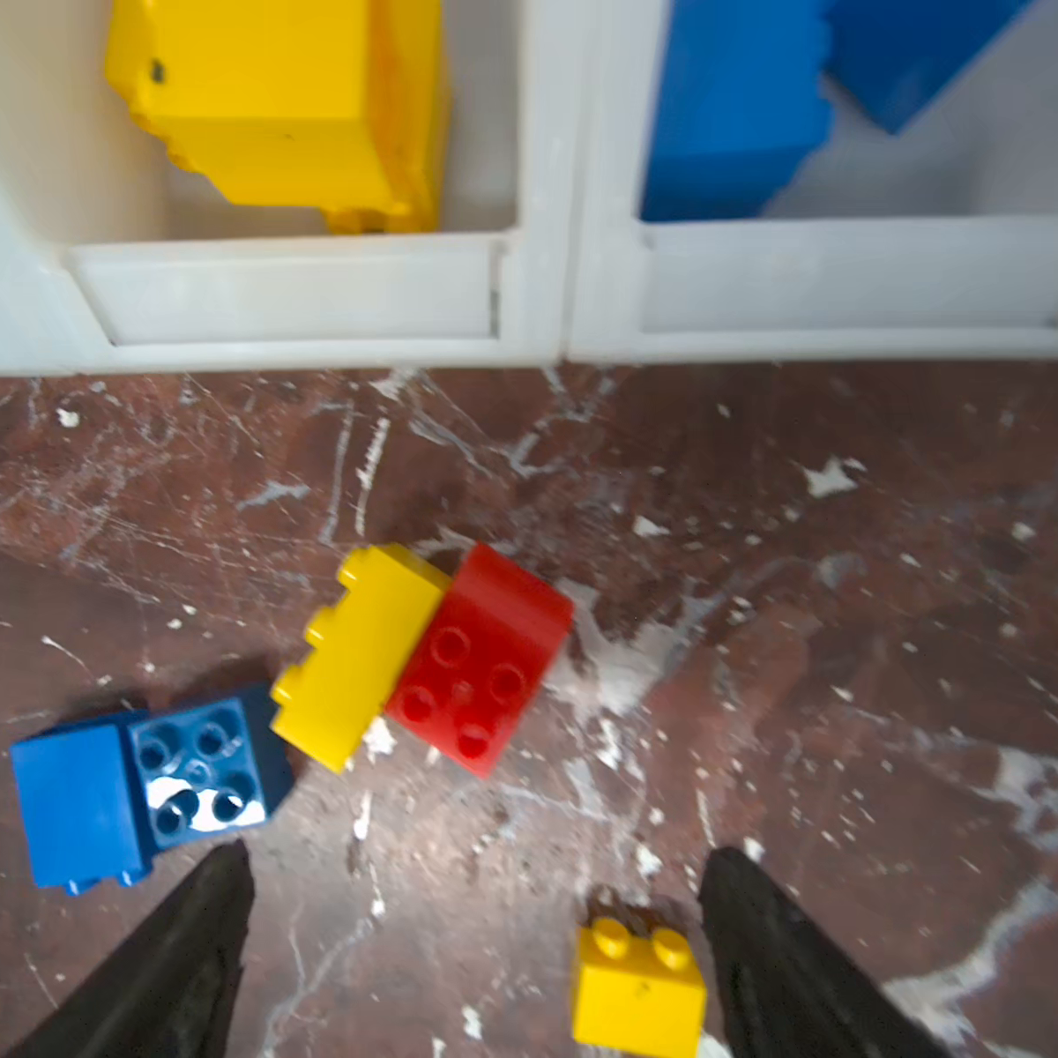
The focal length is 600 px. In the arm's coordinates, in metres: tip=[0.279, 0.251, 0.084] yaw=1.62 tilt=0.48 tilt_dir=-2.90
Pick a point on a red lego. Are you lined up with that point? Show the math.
Red lego: at (492, 641)
Spot straight below the gripper: (484, 748)
Offset right in the image ≈ 0.001 m
Offset up in the image ≈ 0.025 m
Image right, in the arm's axes = (cos(yaw), sin(yaw)) = (cos(1.62), sin(1.62)) = (-0.049, 0.999)
Image up, in the arm's axes = (-sin(yaw), cos(yaw)) = (-0.999, -0.049)
Move = offset right * image right + offset up * image up = 0.001 * (-0.049, 0.999) + 0.025 * (-0.999, -0.049) = (-0.025, 0.000) m
New position = tip + move = (0.279, 0.251) + (-0.025, 0.000) = (0.254, 0.251) m
Length of the move = sqrt((-0.025)^2 + 0.000^2) = 0.025 m
Lined up (within 0.02 m)? 0.025 >= 0.02, so no
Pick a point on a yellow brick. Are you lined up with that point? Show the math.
Yellow brick: at (292, 97)
Spot straight below the gripper: (484, 748)
Offset right in the image ≈ -0.030 m
Offset up in the image ≈ 0.122 m
Image right, in the arm's axes = (cos(yaw), sin(yaw)) = (cos(1.62), sin(1.62)) = (-0.049, 0.999)
Image up, in the arm's axes = (-sin(yaw), cos(yaw)) = (-0.999, -0.049)
Move = offset right * image right + offset up * image up = -0.030 * (-0.049, 0.999) + 0.122 * (-0.999, -0.049) = (-0.120, -0.036) m
New position = tip + move = (0.279, 0.251) + (-0.120, -0.036) = (0.159, 0.215) m
Length of the move = sqrt((-0.120)^2 + (-0.036)^2) = 0.125 m
Lined up (within 0.02 m)? 0.125 >= 0.02, so no
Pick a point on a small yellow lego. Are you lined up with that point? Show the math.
Small yellow lego: at (362, 633)
Spot straight below the gripper: (484, 748)
Offset right in the image ≈ -0.029 m
Offset up in the image ≈ 0.028 m
Image right, in the arm's axes = (cos(yaw), sin(yaw)) = (cos(1.62), sin(1.62)) = (-0.049, 0.999)
Image up, in the arm's axes = (-sin(yaw), cos(yaw)) = (-0.999, -0.049)
Move = offset right * image right + offset up * image up = -0.029 * (-0.049, 0.999) + 0.028 * (-0.999, -0.049) = (-0.027, -0.030) m
New position = tip + move = (0.279, 0.251) + (-0.027, -0.030) = (0.252, 0.221) m
Length of the move = sqrt((-0.027)^2 + (-0.030)^2) = 0.040 m
Lined up (within 0.02 m)? 0.040 >= 0.02, so no
